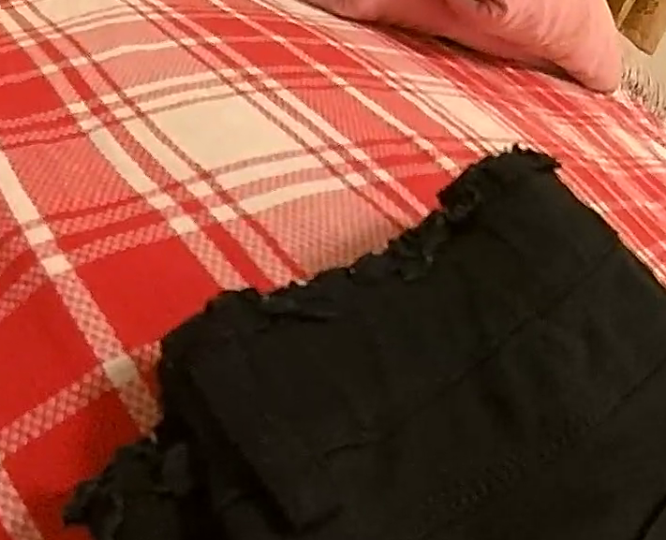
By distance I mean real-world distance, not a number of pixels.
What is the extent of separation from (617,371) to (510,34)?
0.391 meters

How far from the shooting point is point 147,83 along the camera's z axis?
0.233 metres

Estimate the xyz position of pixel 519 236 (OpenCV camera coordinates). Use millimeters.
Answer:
(47, -10, 140)

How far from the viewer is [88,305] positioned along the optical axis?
144 millimetres

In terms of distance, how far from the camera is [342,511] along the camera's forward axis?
0.095 metres

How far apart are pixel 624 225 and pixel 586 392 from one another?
0.245 metres

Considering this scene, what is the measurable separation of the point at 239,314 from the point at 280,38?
9.62 inches

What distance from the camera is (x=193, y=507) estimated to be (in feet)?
0.319

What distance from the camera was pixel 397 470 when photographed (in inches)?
4.01

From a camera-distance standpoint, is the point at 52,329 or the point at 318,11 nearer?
the point at 52,329

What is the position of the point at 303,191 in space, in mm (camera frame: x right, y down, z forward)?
(-10, -28, 202)

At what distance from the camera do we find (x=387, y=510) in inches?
3.82

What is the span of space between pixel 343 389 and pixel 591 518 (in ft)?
0.201

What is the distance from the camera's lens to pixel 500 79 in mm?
492

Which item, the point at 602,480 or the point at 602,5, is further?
the point at 602,5

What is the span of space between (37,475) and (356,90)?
235 millimetres

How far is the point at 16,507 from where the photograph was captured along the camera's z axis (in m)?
0.109

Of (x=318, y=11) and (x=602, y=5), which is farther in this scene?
(x=602, y=5)

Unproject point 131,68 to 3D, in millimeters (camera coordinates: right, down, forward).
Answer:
(-88, -96, 240)

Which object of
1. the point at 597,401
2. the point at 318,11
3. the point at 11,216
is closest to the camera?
the point at 597,401

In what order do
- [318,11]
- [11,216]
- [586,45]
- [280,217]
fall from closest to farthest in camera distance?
[11,216]
[280,217]
[318,11]
[586,45]

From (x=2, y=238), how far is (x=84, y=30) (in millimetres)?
162

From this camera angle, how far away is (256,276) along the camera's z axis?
166 mm
